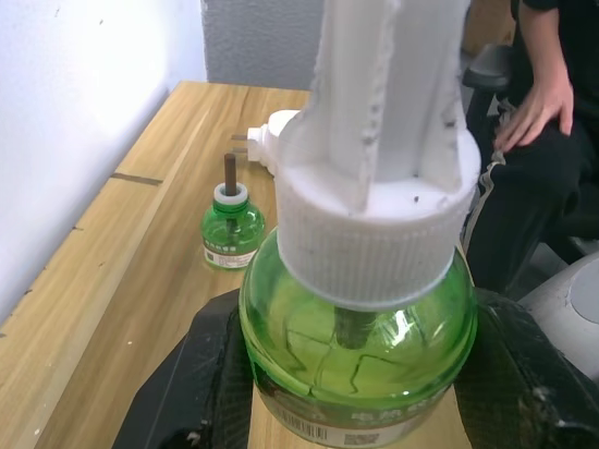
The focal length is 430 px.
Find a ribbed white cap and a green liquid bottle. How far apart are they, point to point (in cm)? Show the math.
Ribbed white cap: at (375, 213), depth ≈ 5.4 cm
Green liquid bottle: at (377, 387), depth ≈ 6.8 cm
Offset in the image plane ≈ 2.6 cm
Depth offset = 6.8 − 5.4 = 1.4 cm
Straight-line distance = √(offset in the image plane² + depth offset²) = √(2.6² + 1.4²) = 3.0 cm
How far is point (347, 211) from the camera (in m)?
0.054
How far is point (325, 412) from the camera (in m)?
0.070
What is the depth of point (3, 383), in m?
0.213
